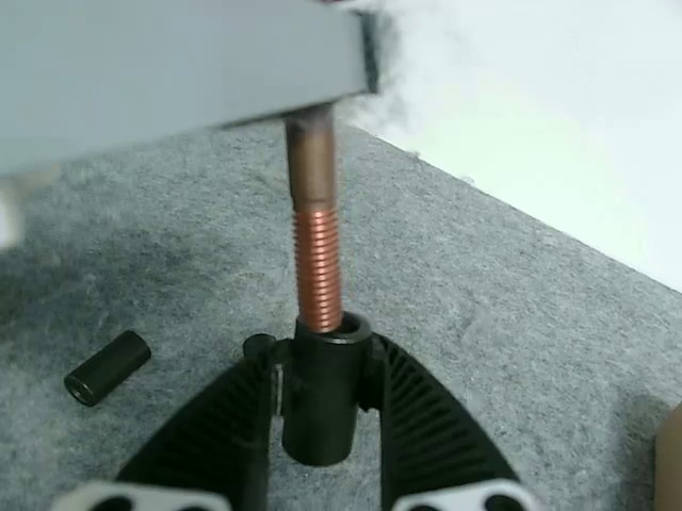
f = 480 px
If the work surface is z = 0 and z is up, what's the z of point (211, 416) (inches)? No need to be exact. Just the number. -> 5
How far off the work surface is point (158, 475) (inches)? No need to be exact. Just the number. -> 5
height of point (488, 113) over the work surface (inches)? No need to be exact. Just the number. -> 3
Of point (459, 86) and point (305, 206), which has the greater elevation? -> point (305, 206)
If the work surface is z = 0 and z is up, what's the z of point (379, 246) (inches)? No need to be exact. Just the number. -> 0
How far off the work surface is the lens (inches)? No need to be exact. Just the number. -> 8
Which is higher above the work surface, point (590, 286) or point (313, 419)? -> point (313, 419)
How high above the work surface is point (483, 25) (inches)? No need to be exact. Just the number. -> 5
